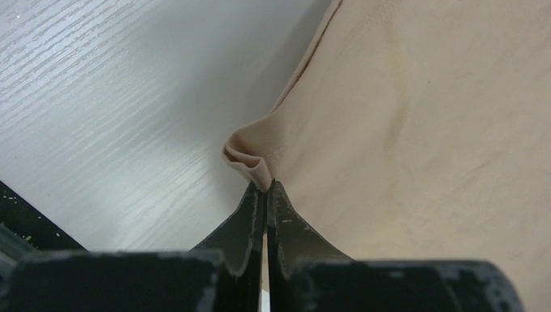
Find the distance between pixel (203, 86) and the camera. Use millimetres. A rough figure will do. 183 millimeters
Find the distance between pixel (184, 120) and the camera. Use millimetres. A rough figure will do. 186 millimeters
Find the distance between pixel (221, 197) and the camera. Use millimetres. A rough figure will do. 208 millimeters
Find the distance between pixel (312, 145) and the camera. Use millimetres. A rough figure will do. 213 millimeters
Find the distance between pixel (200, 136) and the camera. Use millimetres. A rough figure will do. 192 millimeters
